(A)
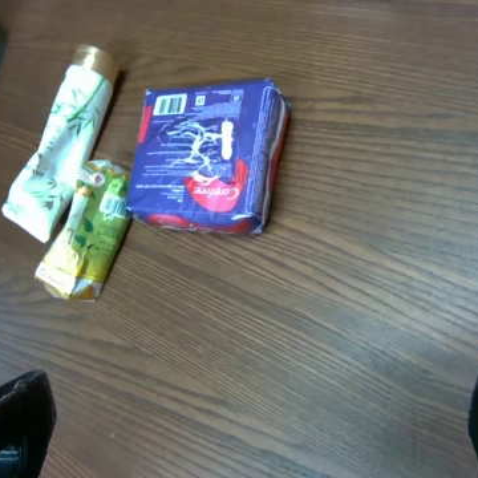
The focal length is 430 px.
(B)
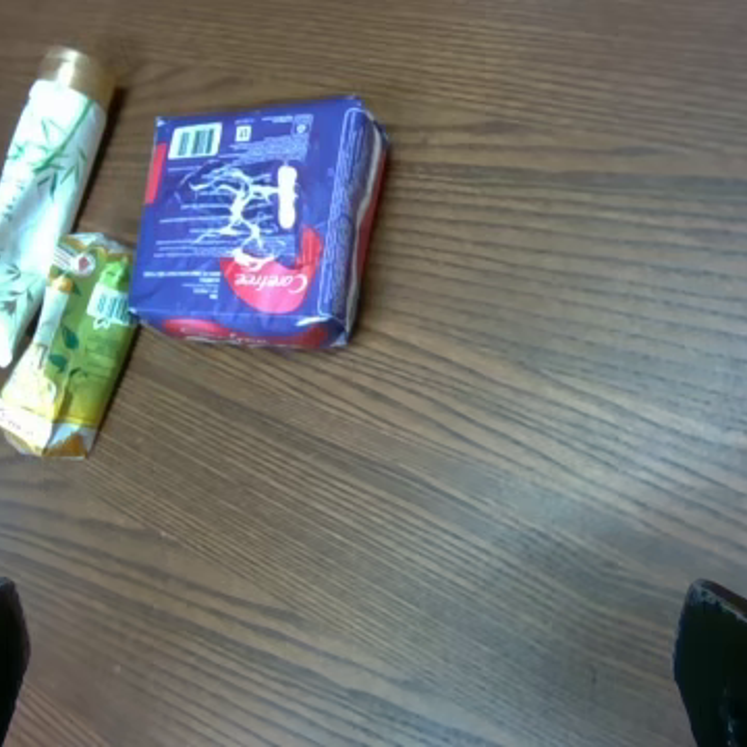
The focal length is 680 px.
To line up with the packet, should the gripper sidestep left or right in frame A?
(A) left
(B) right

(A)

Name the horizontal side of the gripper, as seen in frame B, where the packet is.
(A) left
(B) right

(A)

